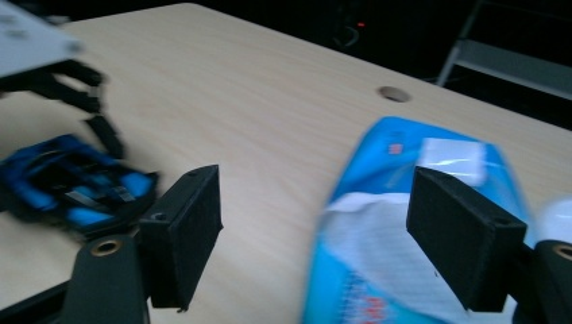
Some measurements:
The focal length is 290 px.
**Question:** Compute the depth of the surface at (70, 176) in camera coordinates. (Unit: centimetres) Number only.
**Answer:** 22.1

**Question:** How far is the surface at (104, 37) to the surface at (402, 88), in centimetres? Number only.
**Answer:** 50.7

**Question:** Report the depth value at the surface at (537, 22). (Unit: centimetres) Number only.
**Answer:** 158.0

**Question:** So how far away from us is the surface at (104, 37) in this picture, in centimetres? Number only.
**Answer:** 50.3

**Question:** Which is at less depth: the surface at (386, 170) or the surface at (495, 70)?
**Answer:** surface at (386, 170)

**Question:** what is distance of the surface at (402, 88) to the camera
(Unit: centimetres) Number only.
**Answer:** 45.6

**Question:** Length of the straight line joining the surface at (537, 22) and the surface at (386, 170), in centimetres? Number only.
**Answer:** 203.1

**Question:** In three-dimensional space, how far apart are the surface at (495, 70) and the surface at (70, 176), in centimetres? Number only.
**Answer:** 179.6

